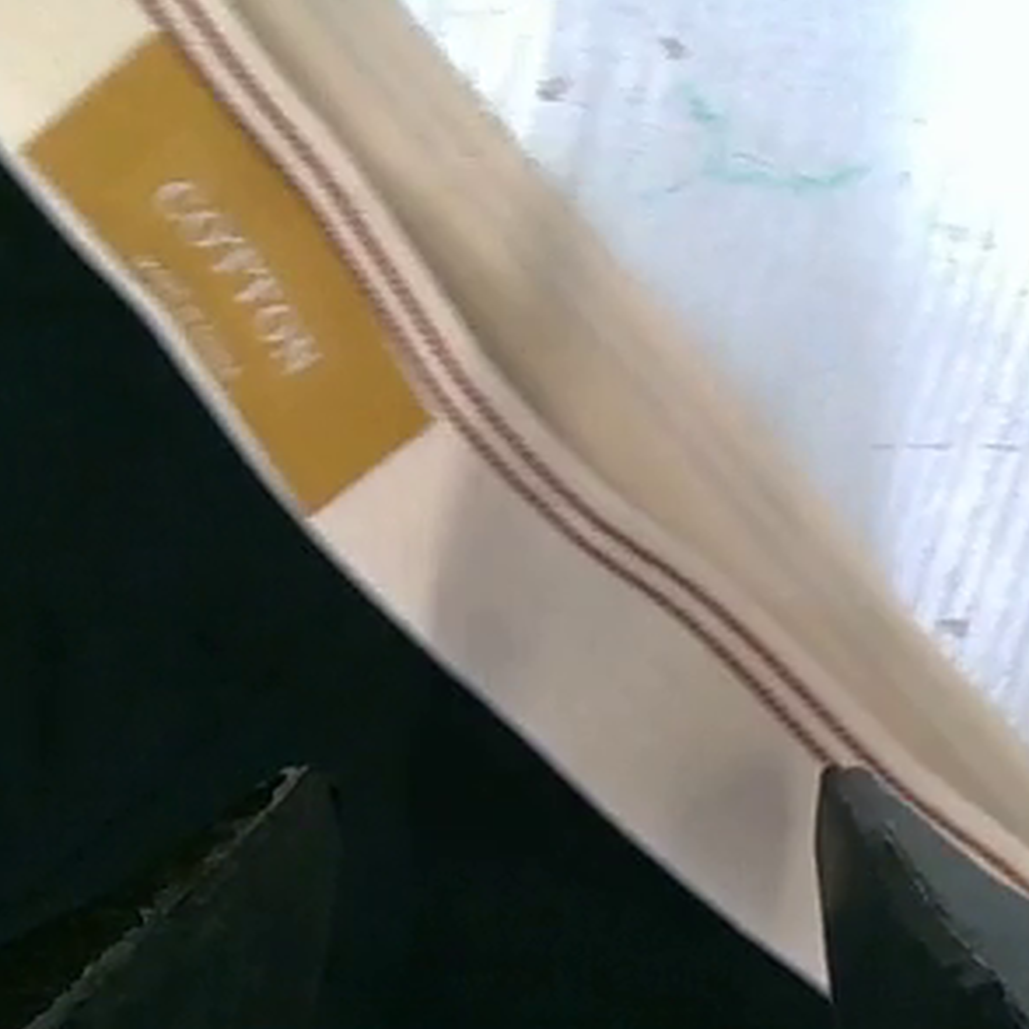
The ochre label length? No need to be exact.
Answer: about 5 cm
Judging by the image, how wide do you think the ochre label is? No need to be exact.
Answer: about 2 cm
